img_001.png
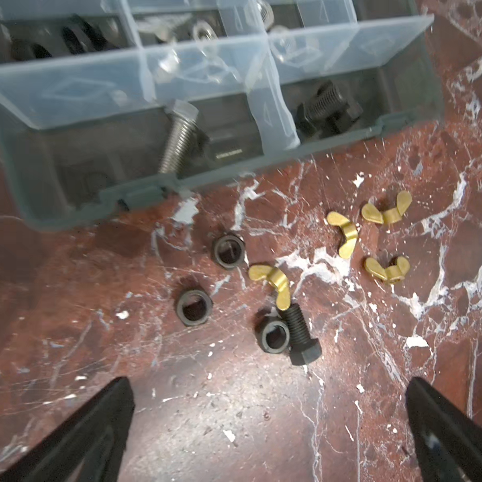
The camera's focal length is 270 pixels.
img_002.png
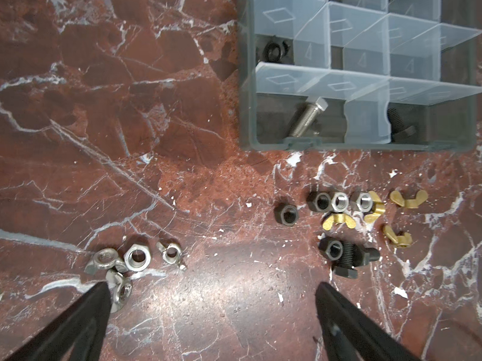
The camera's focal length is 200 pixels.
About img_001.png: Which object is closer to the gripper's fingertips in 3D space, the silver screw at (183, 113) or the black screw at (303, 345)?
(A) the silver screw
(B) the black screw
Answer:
(B)
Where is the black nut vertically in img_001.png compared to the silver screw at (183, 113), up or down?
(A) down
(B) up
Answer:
(A)
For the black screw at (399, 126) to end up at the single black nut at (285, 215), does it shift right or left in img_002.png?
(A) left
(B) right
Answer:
(A)
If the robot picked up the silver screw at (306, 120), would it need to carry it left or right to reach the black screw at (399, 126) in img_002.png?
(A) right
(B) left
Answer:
(A)
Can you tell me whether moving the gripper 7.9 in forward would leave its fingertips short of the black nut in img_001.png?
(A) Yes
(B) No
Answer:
(B)
